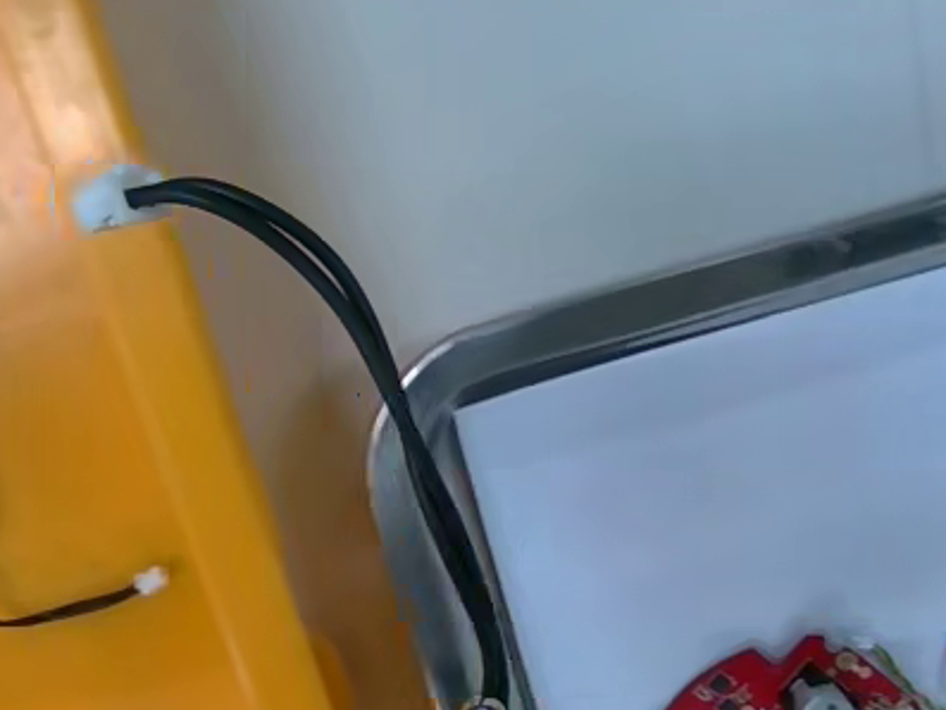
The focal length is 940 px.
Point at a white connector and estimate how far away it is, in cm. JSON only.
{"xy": [106, 201], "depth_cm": 17.2}
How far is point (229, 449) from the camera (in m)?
0.19
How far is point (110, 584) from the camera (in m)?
0.26
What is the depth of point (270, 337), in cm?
24.9
